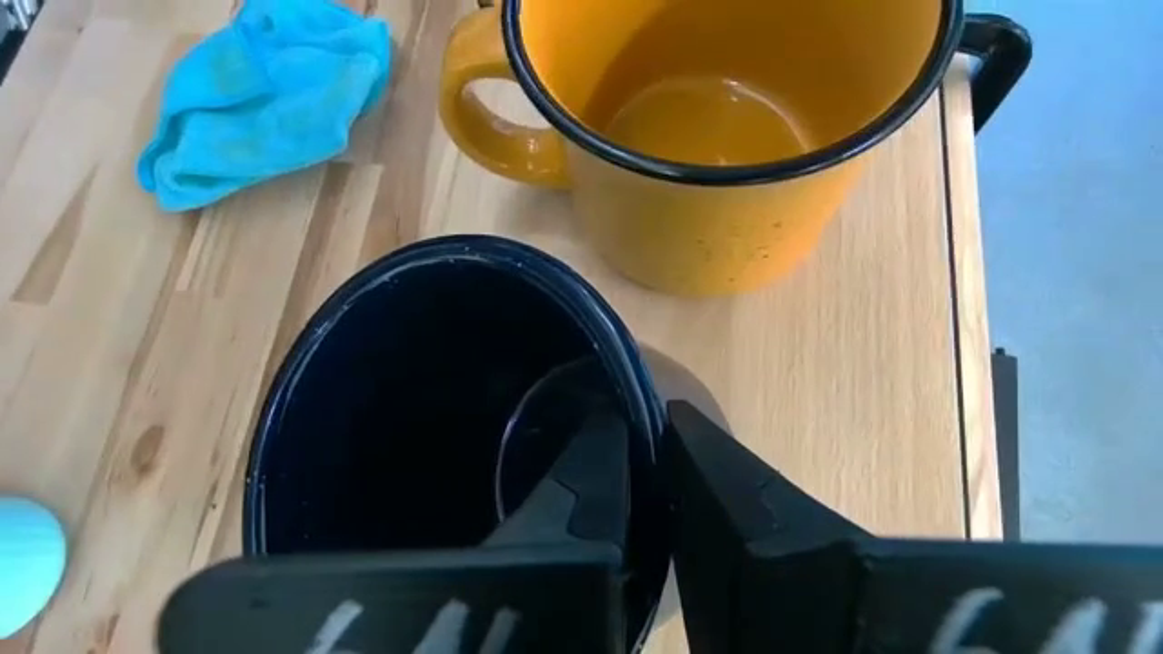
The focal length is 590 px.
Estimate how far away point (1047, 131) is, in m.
1.244
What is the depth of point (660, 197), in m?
0.144
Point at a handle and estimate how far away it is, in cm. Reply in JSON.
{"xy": [518, 151], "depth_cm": 21.4}
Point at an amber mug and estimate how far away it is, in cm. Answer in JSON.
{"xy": [720, 102], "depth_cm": 22.6}
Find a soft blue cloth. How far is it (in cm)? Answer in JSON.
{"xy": [273, 88], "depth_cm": 42.4}
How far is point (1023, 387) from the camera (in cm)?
109.5
